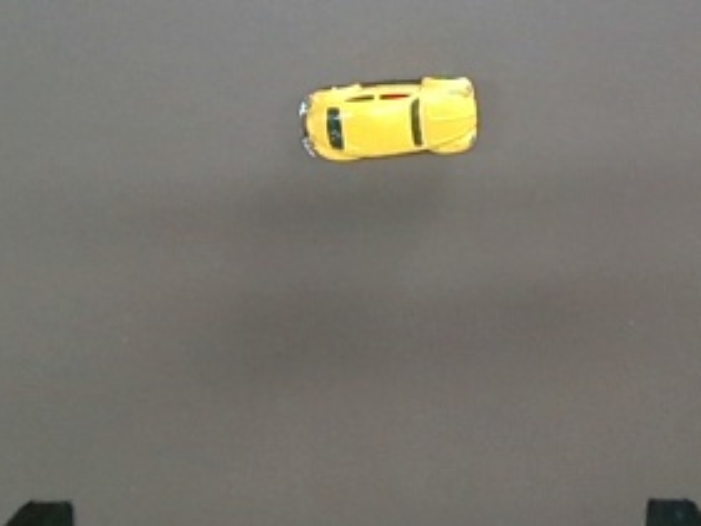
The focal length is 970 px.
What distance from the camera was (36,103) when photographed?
626mm

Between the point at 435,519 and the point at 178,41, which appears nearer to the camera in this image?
the point at 178,41

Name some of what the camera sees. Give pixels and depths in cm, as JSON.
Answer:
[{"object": "car", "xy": [387, 118], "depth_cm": 57.8}]

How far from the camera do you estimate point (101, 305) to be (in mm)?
667

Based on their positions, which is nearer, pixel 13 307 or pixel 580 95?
pixel 580 95

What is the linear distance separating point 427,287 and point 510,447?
0.129 meters

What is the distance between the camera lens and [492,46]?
59.4 cm

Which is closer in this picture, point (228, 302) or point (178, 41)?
point (178, 41)

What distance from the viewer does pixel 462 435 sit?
679 mm

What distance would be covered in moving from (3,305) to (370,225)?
252 mm

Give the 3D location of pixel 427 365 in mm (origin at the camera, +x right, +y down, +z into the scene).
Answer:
(53, 68, 665)

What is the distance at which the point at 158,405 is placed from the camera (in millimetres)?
688

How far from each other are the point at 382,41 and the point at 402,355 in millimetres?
212

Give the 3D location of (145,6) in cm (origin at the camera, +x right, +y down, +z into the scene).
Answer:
(-12.8, -16.1, 60.2)

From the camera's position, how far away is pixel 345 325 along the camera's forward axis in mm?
660

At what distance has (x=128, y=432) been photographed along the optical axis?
69.5cm

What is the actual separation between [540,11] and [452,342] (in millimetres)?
228

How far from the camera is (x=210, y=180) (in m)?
0.635
